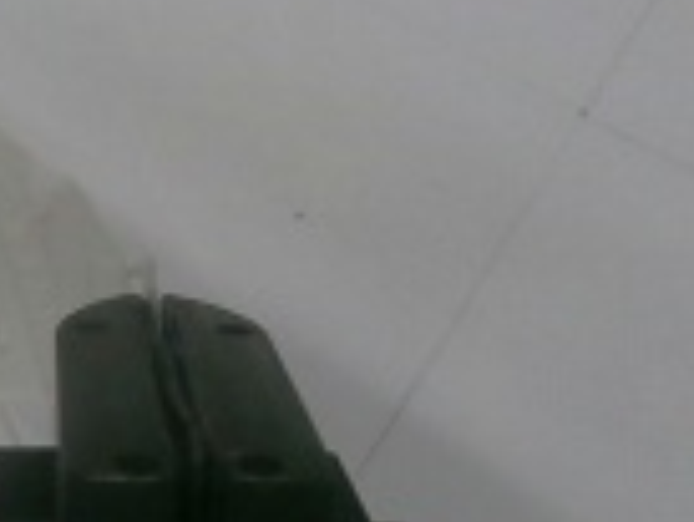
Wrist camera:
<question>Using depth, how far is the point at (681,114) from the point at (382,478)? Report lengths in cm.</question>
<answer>roughly 8.5 cm</answer>
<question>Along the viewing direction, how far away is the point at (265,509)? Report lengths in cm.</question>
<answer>roughly 8.0 cm</answer>
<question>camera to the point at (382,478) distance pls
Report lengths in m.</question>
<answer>roughly 0.176 m</answer>
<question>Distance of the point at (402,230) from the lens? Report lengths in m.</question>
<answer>roughly 0.195 m</answer>
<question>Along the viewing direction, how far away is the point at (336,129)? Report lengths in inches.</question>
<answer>roughly 7.9 in</answer>
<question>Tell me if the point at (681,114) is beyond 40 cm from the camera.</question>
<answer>no</answer>
